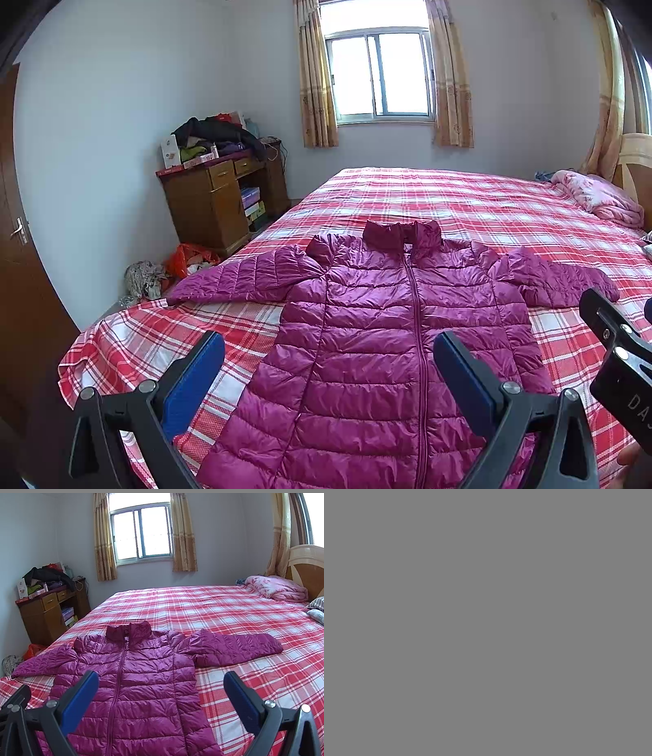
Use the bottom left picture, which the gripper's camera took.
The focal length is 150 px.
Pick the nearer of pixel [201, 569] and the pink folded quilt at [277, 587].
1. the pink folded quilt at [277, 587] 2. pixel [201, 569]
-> 1
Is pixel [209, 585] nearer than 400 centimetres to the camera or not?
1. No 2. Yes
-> 2
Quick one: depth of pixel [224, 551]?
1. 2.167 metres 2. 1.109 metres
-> 1
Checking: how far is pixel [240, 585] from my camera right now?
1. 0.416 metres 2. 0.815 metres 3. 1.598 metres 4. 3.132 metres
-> 3
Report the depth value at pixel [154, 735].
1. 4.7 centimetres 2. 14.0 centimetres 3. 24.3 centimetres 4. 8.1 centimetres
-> 3
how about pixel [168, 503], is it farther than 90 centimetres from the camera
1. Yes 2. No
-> 1
